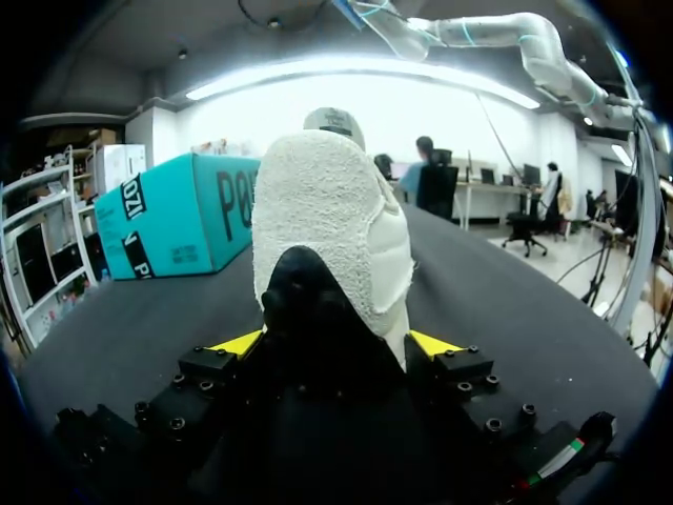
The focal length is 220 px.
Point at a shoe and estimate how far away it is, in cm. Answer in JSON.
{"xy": [323, 197], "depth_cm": 7.5}
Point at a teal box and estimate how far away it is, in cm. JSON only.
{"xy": [179, 220], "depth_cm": 22.7}
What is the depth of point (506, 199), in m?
2.994
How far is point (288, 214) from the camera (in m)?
0.077
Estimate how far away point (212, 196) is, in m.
0.253
